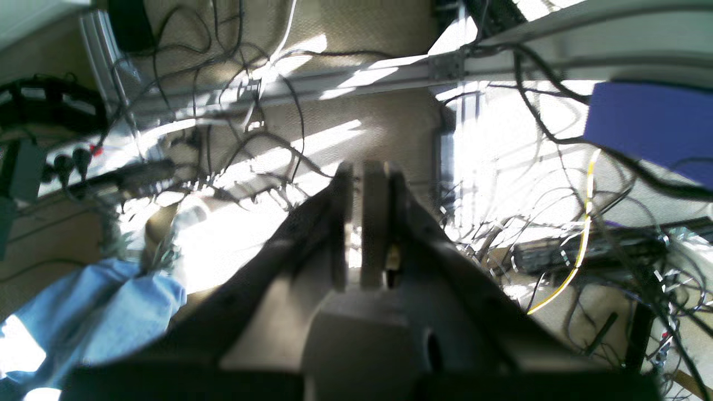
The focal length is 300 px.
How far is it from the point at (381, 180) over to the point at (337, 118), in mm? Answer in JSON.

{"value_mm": 672}

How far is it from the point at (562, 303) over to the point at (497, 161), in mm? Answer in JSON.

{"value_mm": 500}

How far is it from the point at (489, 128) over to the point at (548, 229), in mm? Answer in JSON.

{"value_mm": 323}

